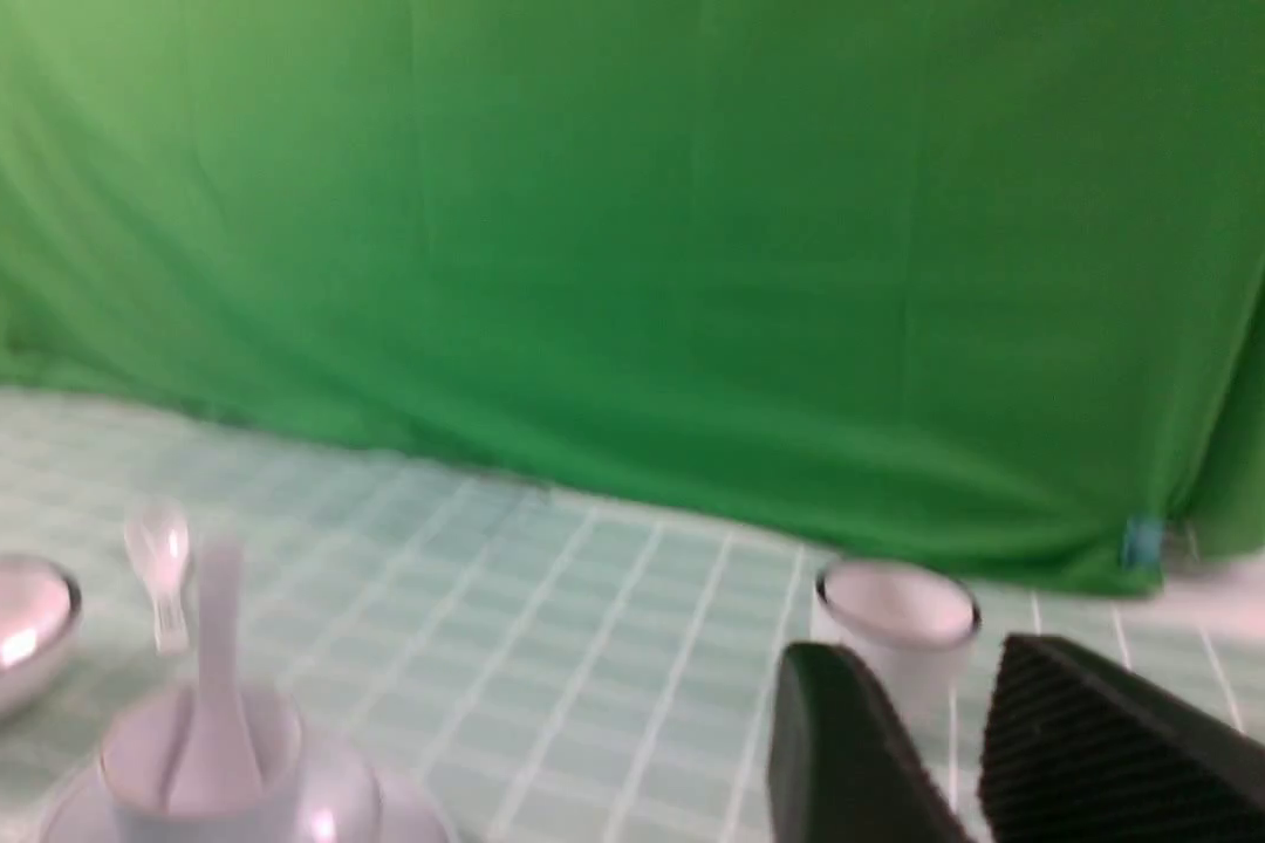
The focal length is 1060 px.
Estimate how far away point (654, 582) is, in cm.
64.1
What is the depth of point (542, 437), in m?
0.747
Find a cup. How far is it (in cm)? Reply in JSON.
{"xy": [895, 610], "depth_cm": 53.5}
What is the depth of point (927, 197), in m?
0.598
